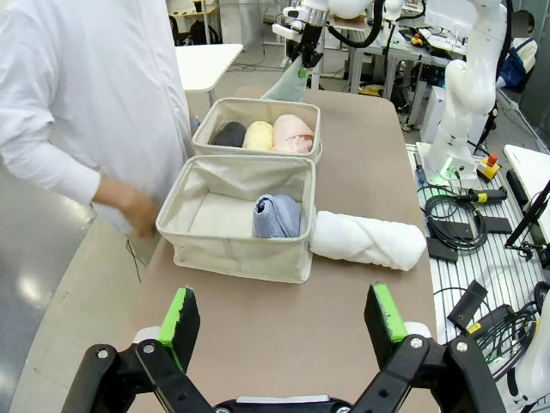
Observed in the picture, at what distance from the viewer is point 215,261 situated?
58.2cm

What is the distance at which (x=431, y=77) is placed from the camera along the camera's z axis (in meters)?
2.173

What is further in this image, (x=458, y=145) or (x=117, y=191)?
(x=458, y=145)

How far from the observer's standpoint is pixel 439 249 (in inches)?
31.26

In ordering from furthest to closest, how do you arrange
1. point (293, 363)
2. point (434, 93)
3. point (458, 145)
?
point (434, 93)
point (458, 145)
point (293, 363)

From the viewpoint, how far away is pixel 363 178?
2.596 feet

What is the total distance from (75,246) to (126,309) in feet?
2.097

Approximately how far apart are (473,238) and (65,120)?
3.628ft

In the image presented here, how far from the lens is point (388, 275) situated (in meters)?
0.600

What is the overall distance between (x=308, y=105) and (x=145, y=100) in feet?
1.331

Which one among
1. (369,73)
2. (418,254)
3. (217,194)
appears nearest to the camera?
(418,254)

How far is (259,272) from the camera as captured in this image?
58.2 cm

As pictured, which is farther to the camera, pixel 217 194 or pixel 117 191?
pixel 217 194

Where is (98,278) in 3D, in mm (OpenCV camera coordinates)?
(-1010, 387, 1565)

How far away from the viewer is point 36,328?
4.338 feet

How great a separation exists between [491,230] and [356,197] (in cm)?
51.5

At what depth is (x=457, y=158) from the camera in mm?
933

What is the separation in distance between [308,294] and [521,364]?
0.441 meters

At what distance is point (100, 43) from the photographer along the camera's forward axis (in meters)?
0.467

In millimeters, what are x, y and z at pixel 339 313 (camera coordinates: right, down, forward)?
(120, 191, 550)

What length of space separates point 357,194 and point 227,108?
41.4 cm

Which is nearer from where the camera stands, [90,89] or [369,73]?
[90,89]

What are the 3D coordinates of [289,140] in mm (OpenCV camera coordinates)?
(36, -170, 743)
